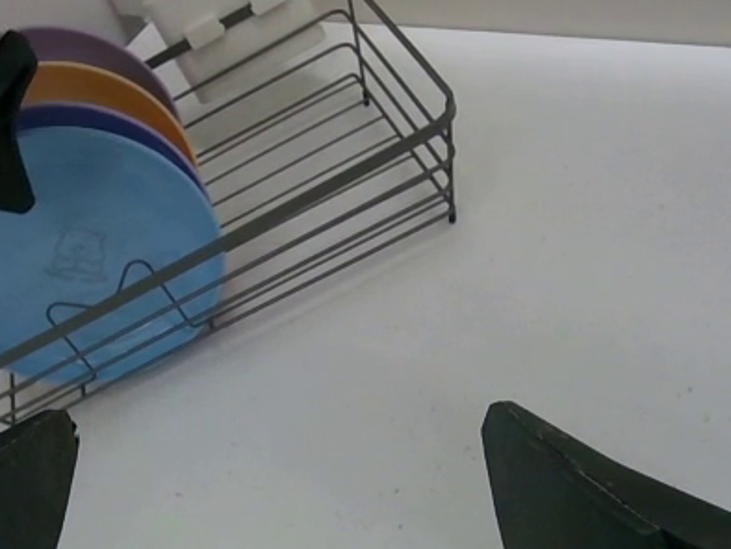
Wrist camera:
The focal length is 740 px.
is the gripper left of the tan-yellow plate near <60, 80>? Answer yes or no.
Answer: No.
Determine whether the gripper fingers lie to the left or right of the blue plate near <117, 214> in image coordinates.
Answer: Right.
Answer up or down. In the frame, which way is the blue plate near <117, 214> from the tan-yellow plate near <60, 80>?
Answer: Down.
